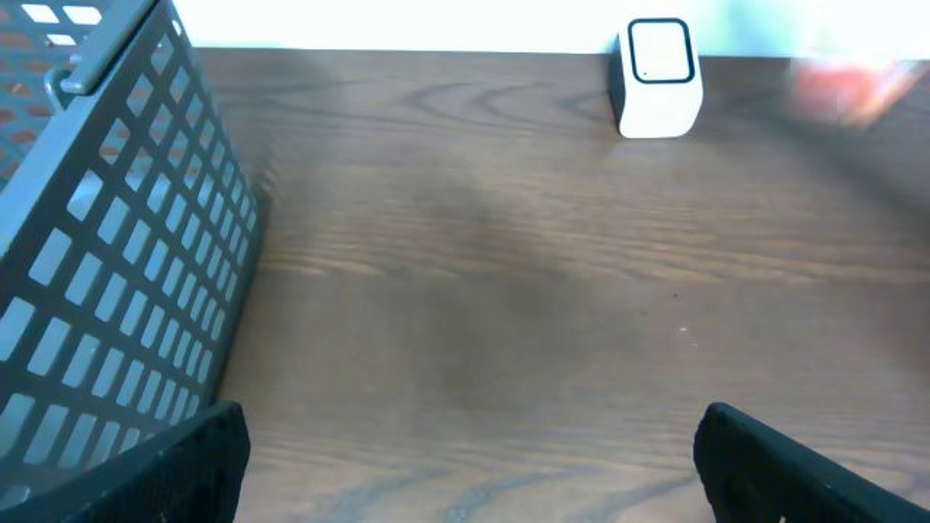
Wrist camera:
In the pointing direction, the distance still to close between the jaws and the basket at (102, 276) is 0.152 m.
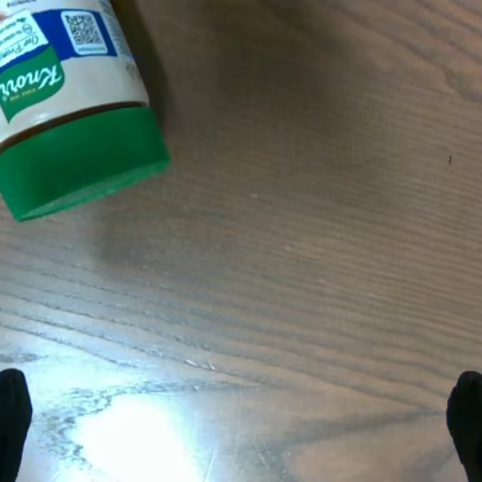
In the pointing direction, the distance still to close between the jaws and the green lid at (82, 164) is 0.074 m.
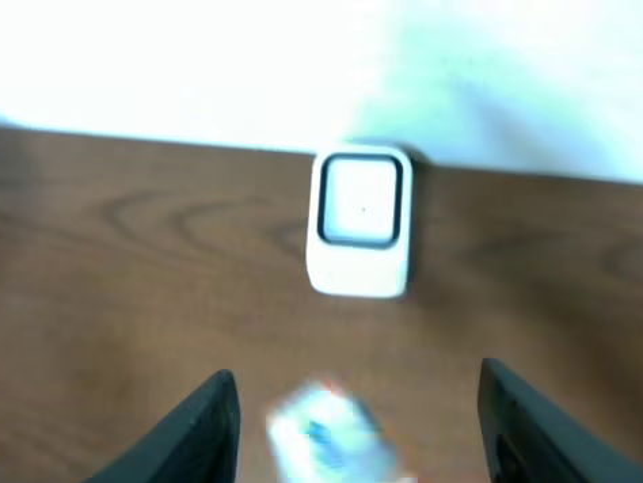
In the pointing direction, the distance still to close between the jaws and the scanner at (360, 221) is 0.283 m.
